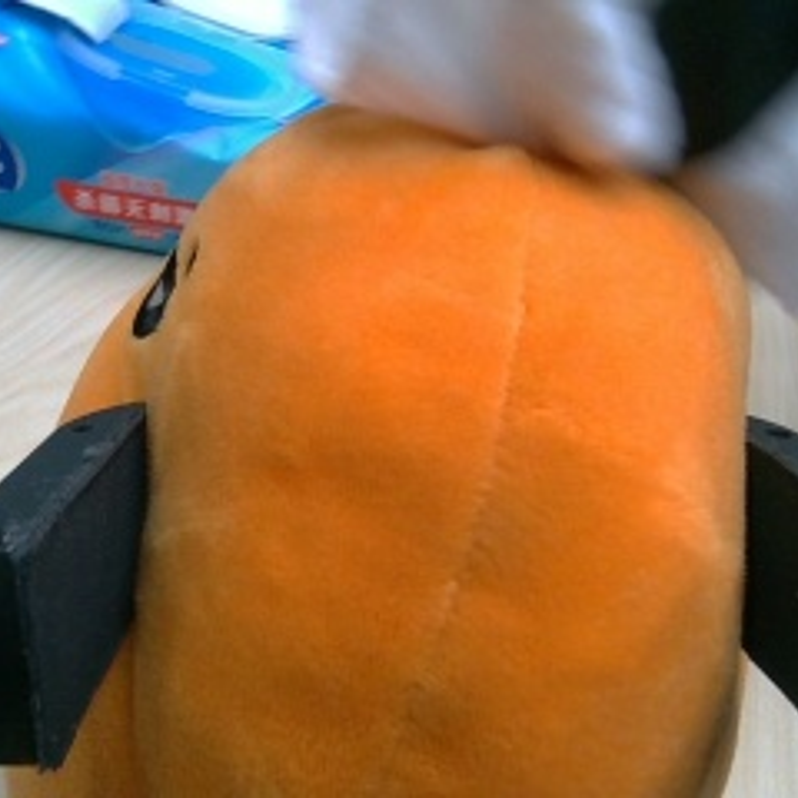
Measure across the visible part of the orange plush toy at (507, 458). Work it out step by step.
Actual size ≈ 6.5 cm
Endpoints: (151, 451), (740, 464)
Size in pixels = √((740 − 151)² + (464 − 451)²) = 589 px
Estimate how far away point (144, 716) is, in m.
0.08
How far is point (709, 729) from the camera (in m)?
0.08
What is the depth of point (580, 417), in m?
0.07
